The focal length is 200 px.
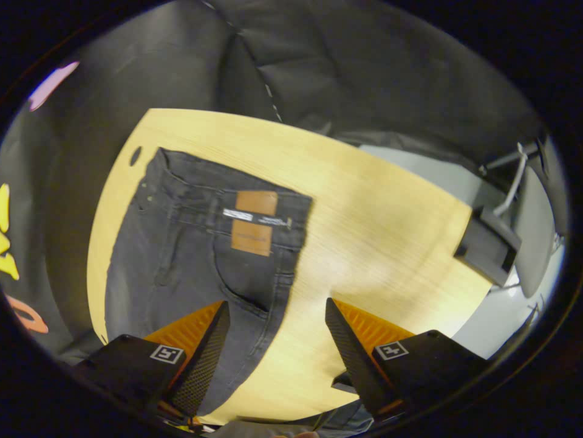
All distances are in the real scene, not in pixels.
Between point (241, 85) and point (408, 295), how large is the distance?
75.3 cm

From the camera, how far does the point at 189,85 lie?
1.268ft

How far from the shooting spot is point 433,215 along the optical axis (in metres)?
0.15

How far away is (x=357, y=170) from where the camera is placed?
176 millimetres

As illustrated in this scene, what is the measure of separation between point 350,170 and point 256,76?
0.66 meters

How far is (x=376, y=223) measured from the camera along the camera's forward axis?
166 millimetres

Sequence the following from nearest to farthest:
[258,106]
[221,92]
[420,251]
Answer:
[420,251]
[221,92]
[258,106]

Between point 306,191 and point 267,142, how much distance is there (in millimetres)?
81

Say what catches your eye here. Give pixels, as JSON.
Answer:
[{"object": "black box", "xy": [486, 246]}, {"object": "chair", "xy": [532, 237]}]

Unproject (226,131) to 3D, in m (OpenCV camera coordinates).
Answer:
(-0.081, -0.130, 0.221)

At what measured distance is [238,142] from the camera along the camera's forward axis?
21.2cm

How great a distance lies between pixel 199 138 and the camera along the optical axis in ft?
0.77

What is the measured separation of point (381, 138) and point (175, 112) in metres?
0.78

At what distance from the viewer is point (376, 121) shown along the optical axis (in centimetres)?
64.4

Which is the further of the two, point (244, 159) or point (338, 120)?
point (338, 120)

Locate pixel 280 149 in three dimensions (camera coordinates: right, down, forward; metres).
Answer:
(-0.010, -0.085, 0.197)

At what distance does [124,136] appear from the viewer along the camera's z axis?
1.153ft

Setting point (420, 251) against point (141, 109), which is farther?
point (141, 109)
